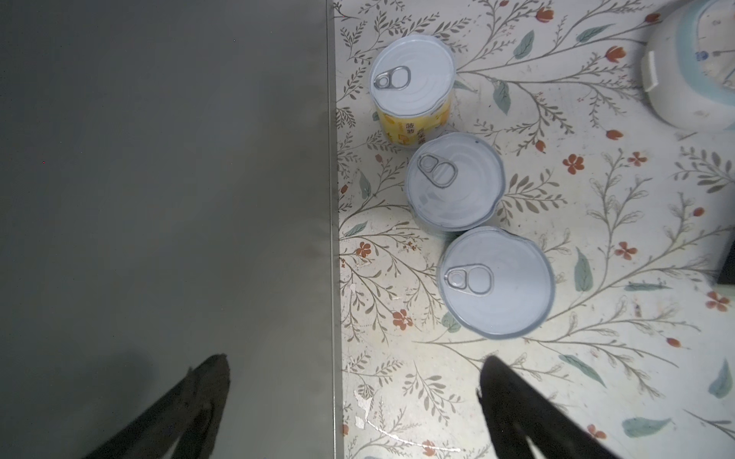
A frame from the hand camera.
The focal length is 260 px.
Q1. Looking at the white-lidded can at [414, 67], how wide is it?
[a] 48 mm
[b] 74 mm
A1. [b]

